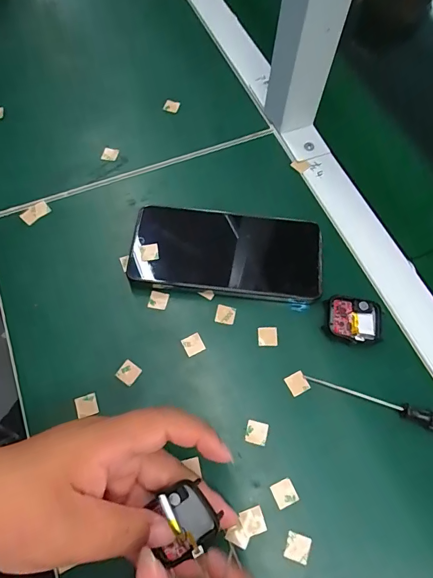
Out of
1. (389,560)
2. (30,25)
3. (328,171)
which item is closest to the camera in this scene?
(389,560)

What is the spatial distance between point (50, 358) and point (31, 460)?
0.106 metres

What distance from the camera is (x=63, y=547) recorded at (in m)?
0.185

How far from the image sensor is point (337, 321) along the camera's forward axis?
1.008 ft

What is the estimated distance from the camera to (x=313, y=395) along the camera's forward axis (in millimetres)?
290

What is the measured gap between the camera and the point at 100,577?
0.244 meters

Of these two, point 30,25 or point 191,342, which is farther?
point 30,25

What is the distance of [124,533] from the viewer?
20.3 centimetres

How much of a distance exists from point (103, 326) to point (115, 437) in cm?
12.3

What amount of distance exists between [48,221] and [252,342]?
0.726 ft

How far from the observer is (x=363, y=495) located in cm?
26.1

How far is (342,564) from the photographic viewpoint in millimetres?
245

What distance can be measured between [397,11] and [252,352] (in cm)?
121.4

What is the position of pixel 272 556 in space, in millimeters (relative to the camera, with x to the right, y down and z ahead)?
(36, 174, 248)

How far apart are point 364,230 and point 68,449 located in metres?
0.307

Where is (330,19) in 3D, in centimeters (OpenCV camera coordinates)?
(9.0, -21.3, 30.1)

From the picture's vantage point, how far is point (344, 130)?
1.029 m

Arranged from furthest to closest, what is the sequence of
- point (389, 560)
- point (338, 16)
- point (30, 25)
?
1. point (30, 25)
2. point (338, 16)
3. point (389, 560)

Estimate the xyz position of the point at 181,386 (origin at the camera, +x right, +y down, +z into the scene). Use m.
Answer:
(-0.027, 0.075, 0.292)

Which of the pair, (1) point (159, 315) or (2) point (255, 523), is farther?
(1) point (159, 315)

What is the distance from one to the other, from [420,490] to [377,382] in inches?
2.93

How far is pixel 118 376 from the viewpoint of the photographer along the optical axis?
0.295 meters
